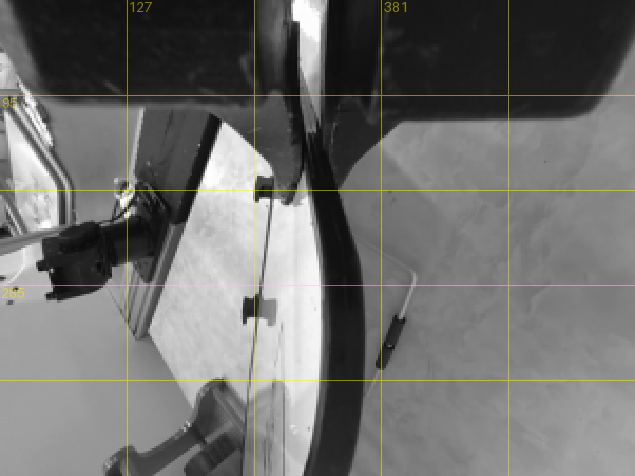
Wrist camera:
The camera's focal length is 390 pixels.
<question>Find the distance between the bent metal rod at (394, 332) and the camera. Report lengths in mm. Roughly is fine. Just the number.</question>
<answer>320</answer>
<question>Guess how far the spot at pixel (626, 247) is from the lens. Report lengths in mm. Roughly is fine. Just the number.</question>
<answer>202</answer>
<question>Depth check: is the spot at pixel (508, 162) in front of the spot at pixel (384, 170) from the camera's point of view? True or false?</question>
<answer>true</answer>
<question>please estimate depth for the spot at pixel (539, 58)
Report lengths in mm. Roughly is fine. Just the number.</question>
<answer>32</answer>
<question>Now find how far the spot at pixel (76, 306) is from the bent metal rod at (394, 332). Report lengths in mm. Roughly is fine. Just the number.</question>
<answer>756</answer>
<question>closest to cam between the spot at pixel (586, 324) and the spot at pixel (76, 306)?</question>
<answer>spot at pixel (586, 324)</answer>
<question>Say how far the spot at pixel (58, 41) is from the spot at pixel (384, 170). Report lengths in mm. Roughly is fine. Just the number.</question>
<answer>272</answer>
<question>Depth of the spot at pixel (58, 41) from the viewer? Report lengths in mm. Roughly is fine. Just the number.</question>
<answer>30</answer>
